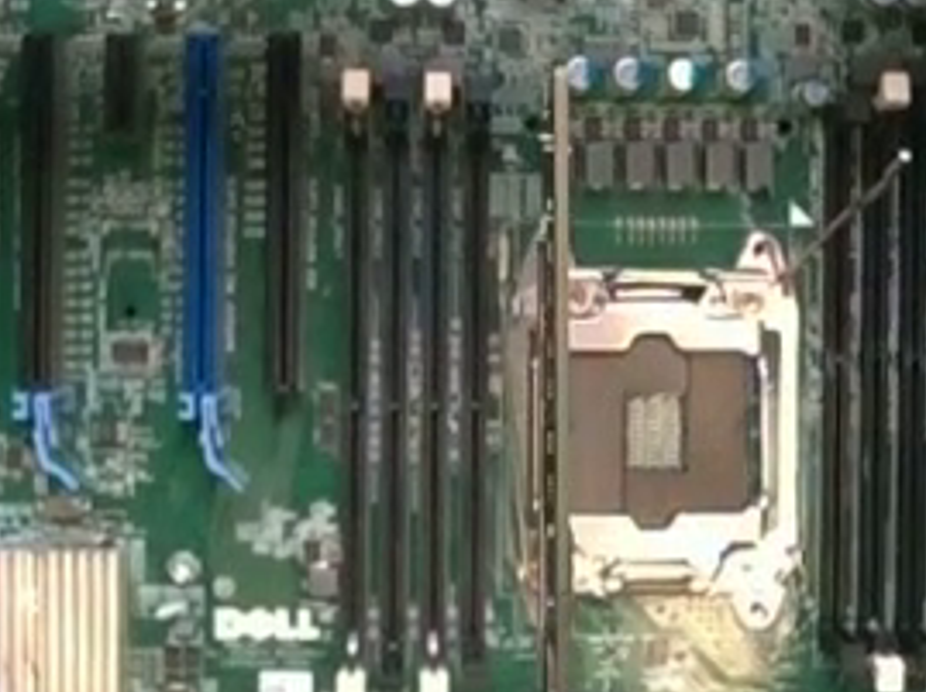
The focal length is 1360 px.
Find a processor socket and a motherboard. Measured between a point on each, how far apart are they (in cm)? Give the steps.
Processor socket: at (683, 428), depth: about 35.3 cm
Motherboard: at (370, 304), depth: about 35.0 cm
Offset across the image: about 8.7 cm
Depth offset = 35.3 - 35.0 = 0.3 cm
Total distance = sqrt(offset across the image^2 + depth offset^2) = sqrt(8.7^2 + 0.3^2) = 8.7 cm
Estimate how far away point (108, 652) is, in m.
0.343
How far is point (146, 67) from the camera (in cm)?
34.8
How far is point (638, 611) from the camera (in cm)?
35.4
